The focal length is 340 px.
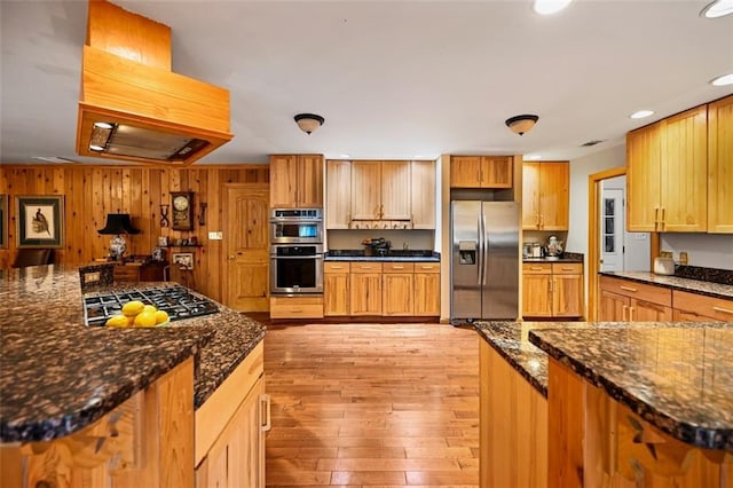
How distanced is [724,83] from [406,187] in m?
3.21

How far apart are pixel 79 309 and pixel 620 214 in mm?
6723

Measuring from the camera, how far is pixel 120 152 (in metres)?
1.92

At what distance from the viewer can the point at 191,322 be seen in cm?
150

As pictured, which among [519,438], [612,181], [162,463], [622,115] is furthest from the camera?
[612,181]

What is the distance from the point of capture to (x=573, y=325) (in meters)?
0.96

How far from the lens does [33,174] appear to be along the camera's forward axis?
5148mm

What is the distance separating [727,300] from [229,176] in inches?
222

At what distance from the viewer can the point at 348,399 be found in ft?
8.29

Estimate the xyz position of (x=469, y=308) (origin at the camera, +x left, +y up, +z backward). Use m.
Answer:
(-1.35, -0.86, -4.45)

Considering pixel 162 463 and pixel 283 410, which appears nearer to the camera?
pixel 162 463

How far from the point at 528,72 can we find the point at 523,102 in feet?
1.74

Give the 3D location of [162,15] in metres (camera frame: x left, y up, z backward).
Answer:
(0.96, 1.07, -1.58)

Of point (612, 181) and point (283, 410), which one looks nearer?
point (283, 410)

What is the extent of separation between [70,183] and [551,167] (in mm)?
7266

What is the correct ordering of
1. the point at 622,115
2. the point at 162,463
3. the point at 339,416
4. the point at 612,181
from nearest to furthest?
the point at 162,463 < the point at 339,416 < the point at 622,115 < the point at 612,181

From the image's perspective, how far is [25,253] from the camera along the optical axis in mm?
5129

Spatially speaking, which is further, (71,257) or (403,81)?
(71,257)

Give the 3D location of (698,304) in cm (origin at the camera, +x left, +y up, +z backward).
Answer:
(-232, -42, -236)

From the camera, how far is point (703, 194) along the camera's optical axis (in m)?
2.65

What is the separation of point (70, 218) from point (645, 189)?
7.48m

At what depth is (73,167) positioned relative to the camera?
203 inches

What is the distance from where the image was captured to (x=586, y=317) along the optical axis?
448 centimetres
